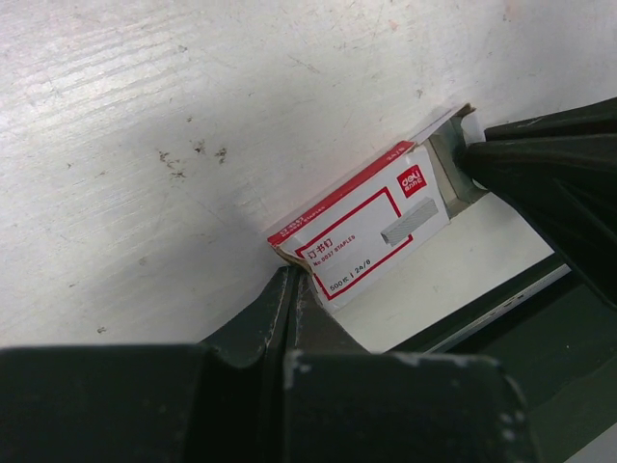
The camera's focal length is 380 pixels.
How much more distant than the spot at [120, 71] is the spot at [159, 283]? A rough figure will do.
Around 21 millimetres.
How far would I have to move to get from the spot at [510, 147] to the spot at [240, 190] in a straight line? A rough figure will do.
Around 97 millimetres.
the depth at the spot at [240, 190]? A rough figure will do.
Around 136 millimetres.
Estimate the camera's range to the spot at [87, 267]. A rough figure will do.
Around 126 millimetres.
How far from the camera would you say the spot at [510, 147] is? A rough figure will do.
Around 133 millimetres.
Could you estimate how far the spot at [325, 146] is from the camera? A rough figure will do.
Around 142 millimetres.
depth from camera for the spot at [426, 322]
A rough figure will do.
Around 184 millimetres.
